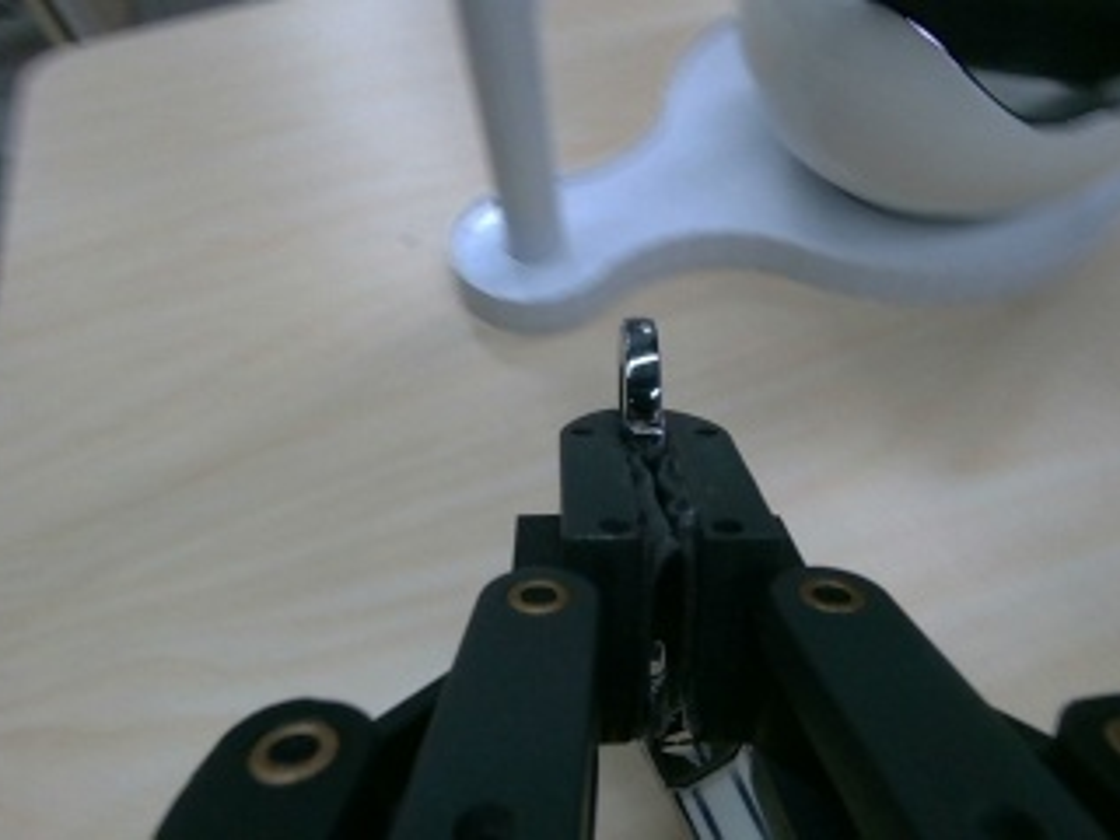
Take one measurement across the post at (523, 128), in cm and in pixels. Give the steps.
Physical span ~ 1.9 cm
Edge pixels: (483, 133), (546, 126)
Span in the image = sqrt((546 - 483)**2 + (133 - 126)**2) = 63 px
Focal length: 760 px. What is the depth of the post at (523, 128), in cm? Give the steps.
Depth = focal length * physical span / span in the image = 760 * 1.9 / 63 = 22.9 cm
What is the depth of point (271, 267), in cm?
28.0
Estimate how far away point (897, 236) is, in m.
0.246
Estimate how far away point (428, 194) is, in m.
0.296
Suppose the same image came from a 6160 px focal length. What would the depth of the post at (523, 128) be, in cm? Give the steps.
Depth = focal length * physical span / span in the image = 6160 * 1.9 / 63 = 185.8 cm
